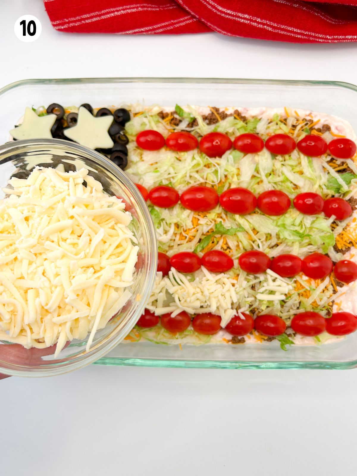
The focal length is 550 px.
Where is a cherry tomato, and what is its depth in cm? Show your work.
Location: (199, 198)
Edge pixels: (180, 198), (219, 199)
Span in the image = sqrt((219 - 180)^2 + (199 - 198)^2) = 39 px
Actual span: about 3.2 cm
Depth = focal length * actual span / span in the image = 550 * 3.2 / 39 = 45.1 cm
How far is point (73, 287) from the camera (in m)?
0.340
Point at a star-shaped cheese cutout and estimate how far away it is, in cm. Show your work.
Location: (91, 130)
Edge pixels: (65, 129), (114, 142)
Span in the image = sqrt((114 - 65)^2 + (142 - 129)^2) = 51 px
Actual span: about 4.2 cm
Depth = focal length * actual span / span in the image = 550 * 4.2 / 51 = 45.3 cm
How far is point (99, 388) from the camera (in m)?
0.463
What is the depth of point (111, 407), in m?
0.461
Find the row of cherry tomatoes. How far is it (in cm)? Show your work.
Location: (247, 201)
Edge pixels: (140, 191), (352, 210)
Span in the image = sqrt((352 - 140)^2 + (210 - 191)^2) = 213 px
Actual span: about 17.2 cm
Depth = focal length * actual span / span in the image = 550 * 17.2 / 213 = 44.4 cm
